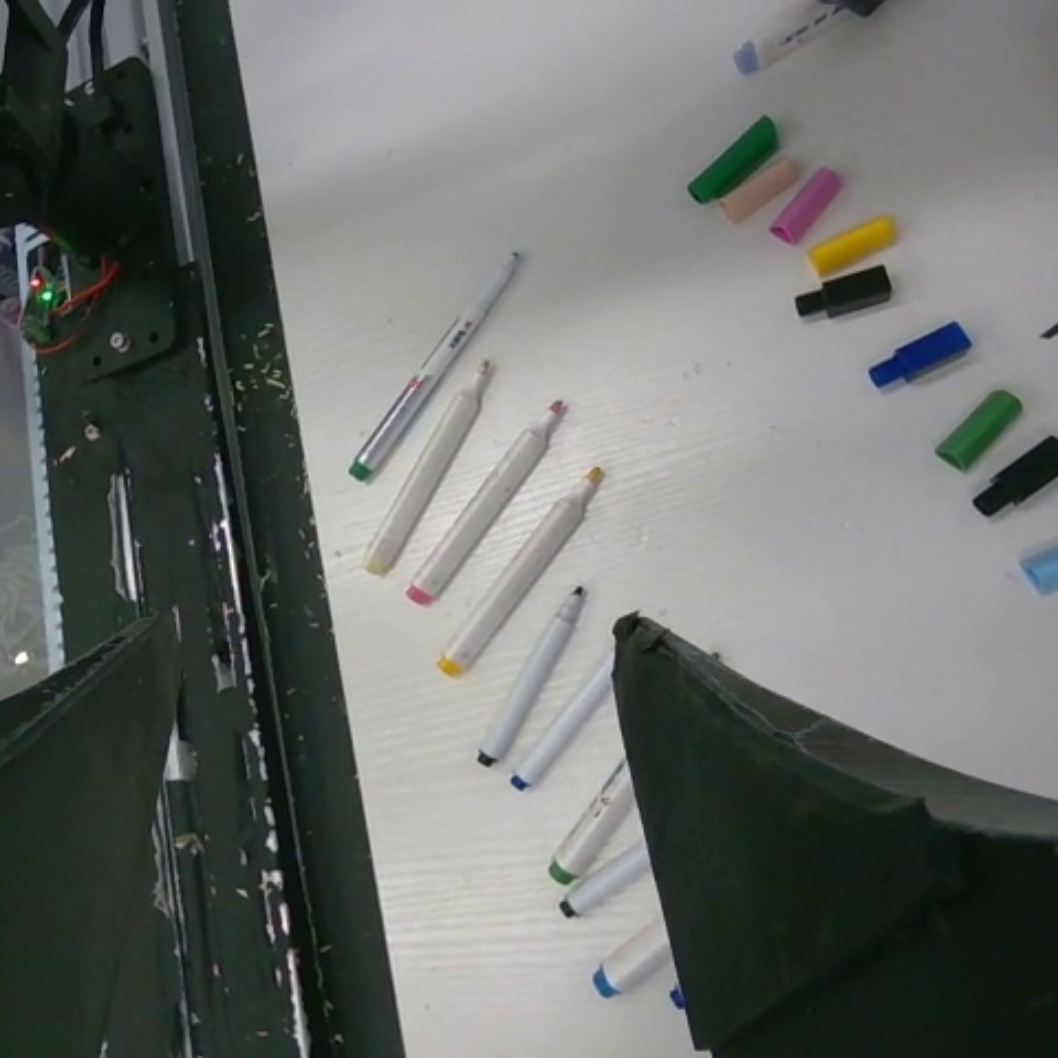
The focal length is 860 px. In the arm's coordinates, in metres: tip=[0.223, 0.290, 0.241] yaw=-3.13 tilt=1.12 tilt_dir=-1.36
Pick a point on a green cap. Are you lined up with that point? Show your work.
Green cap: at (995, 413)
Going straight down, the gripper lands at: (604, 669)
Gap right in the image ≈ 0.148 m
Gap up in the image ≈ 0.091 m
Image right, in the arm's axes = (cos(yaw), sin(yaw)) = (cos(-3.13), sin(-3.13)) = (-1.000, -0.012)
Image up, in the arm's axes = (-sin(yaw), cos(yaw)) = (0.012, -1.000)
Move = gap right × image right + gap up × image up = 0.148 × (-1.000, -0.012) + 0.091 × (0.012, -1.000) = (-0.147, -0.093) m
Goal = tip + move = (0.223, 0.290) + (-0.147, -0.093) = (0.076, 0.197) m
Distance to move = √((-0.147)² + (-0.093)²) = 0.174 m
Lined up (within 0.02 m)? 0.174 ≥ 0.02, so no
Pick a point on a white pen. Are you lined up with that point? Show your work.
White pen: at (525, 452)
Going straight down, the gripper lands at: (604, 669)
Gap right in the image ≈ -0.030 m
Gap up in the image ≈ 0.095 m
Image right, in the arm's axes = (cos(yaw), sin(yaw)) = (cos(-3.13), sin(-3.13)) = (-1.000, -0.012)
Image up, in the arm's axes = (-sin(yaw), cos(yaw)) = (0.012, -1.000)
Move = gap right × image right + gap up × image up = -0.030 × (-1.000, -0.012) + 0.095 × (0.012, -1.000) = (0.031, -0.095) m
Goal = tip + move = (0.223, 0.290) + (0.031, -0.095) = (0.254, 0.195) m
Distance to move = √(0.031² + (-0.095)²) = 0.100 m
Lined up (within 0.02 m)? 0.100 ≥ 0.02, so no
